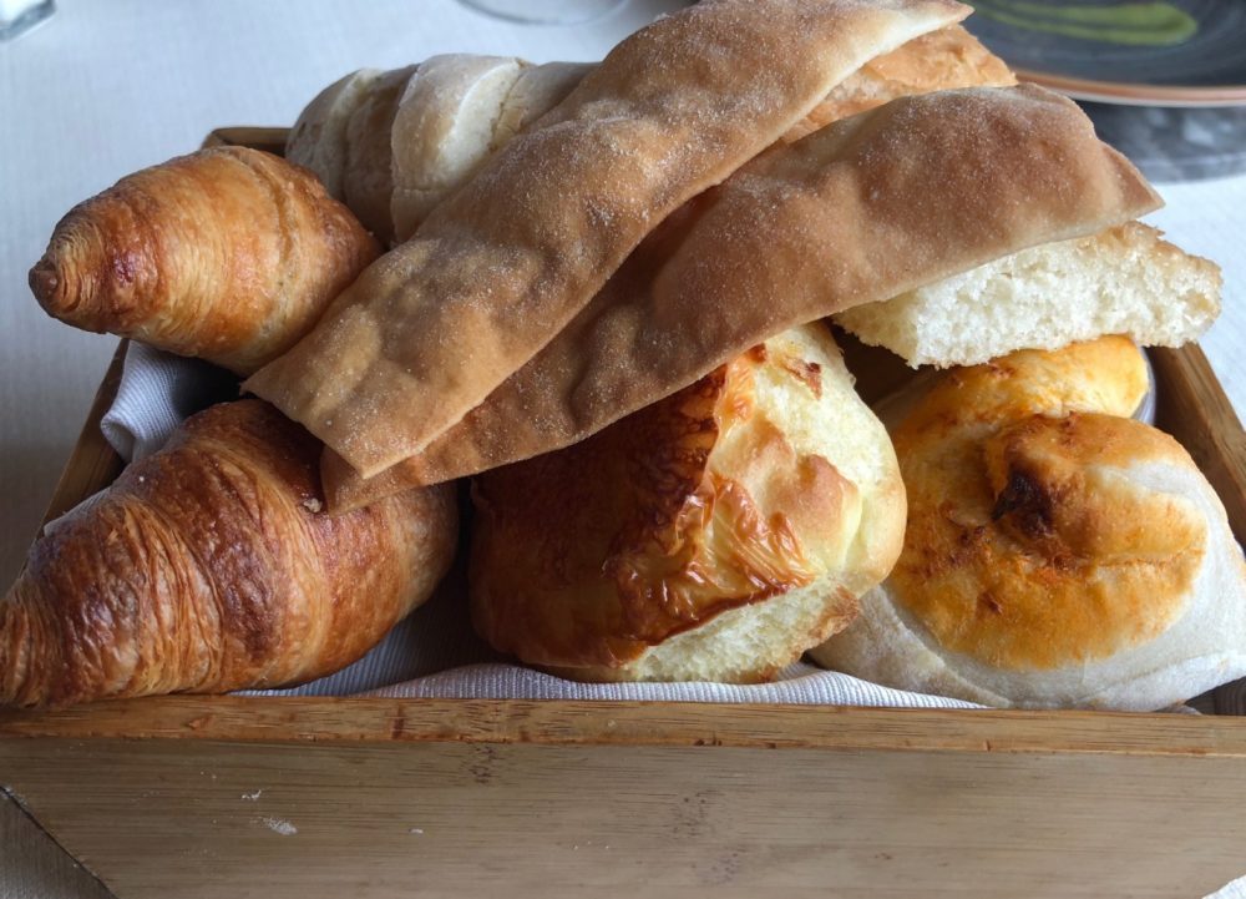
The real-world width of the golden croissant at (204,257) is close to 4.7cm.
The camera sees the crusty bread loaf at (798,261) at a depth of 32.6cm.
At its longest, the cheese-topped bun at (694,526) measures roughly 9.7cm.
The estimated depth of the soft white bread crumb from the camera is 36.5cm.
